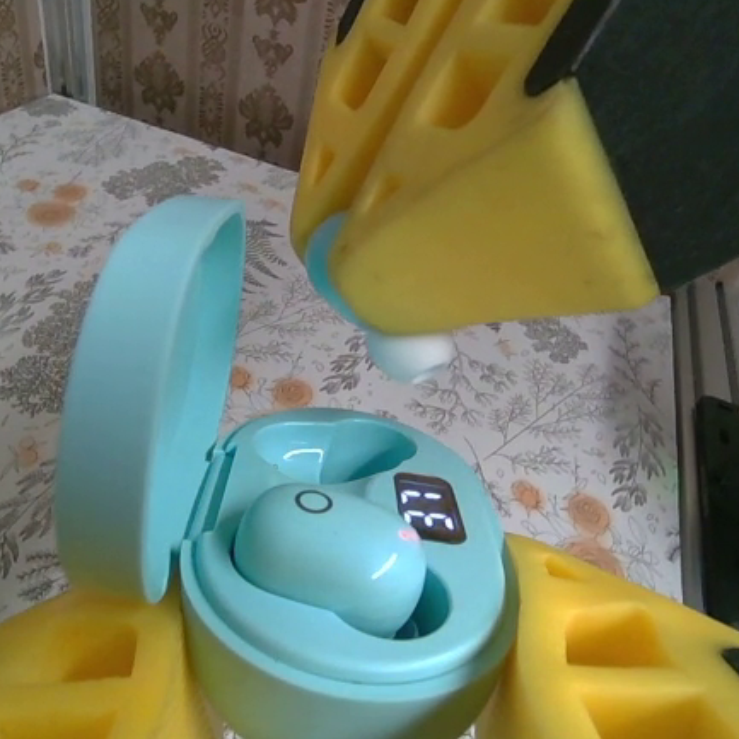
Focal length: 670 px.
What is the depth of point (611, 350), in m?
0.548
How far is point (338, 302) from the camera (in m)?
0.094
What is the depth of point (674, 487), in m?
0.440
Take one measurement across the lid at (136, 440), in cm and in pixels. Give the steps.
Real size ≈ 3.9 cm
Opposite edges: (107, 589), (185, 197)
Size in pixels = sqrt((185 - 107)^2 + (589 - 197)^2) = 400 px
